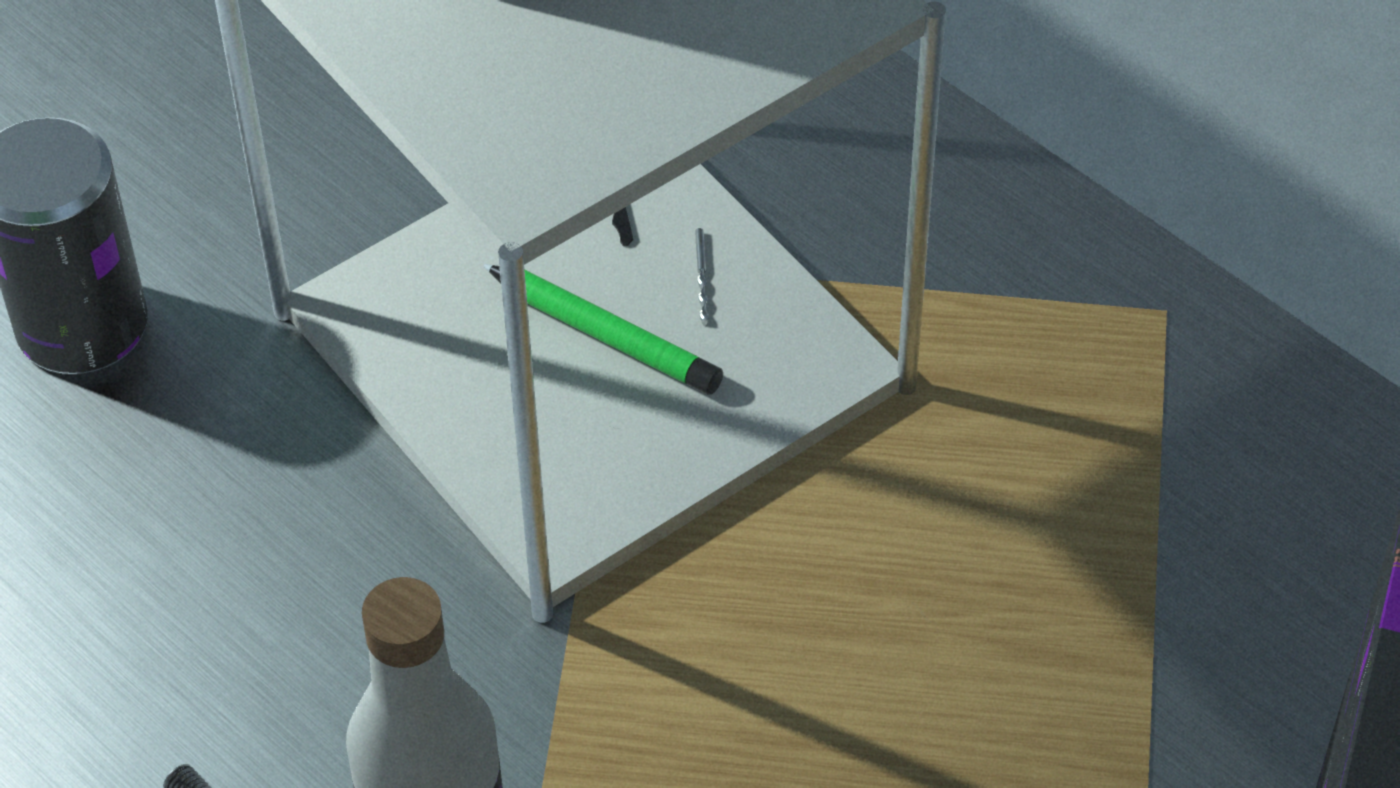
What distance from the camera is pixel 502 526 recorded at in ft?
4.806

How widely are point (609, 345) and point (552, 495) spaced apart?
0.093m

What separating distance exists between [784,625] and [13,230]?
401mm

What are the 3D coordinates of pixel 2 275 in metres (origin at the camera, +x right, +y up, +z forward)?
(-0.332, 0.056, 1.488)

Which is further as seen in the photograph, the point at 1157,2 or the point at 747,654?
the point at 1157,2

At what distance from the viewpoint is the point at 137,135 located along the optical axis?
1632 mm

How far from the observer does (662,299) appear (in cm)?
154.6

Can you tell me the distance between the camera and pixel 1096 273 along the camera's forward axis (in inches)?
61.85

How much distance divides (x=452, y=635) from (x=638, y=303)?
0.666 ft

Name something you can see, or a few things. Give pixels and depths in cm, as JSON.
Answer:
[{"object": "can", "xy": [66, 248], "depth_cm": 146.0}]

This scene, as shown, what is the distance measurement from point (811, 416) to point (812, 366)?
0.030m

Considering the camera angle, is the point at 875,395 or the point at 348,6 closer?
the point at 348,6

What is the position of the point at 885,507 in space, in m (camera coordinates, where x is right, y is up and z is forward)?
(0.088, -0.054, 1.485)

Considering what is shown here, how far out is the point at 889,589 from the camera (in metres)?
1.457

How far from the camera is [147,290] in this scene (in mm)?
1569

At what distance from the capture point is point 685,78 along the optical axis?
4.247ft

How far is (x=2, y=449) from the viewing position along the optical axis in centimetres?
151.1

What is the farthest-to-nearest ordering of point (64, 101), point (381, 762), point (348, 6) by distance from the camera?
point (64, 101) > point (348, 6) > point (381, 762)
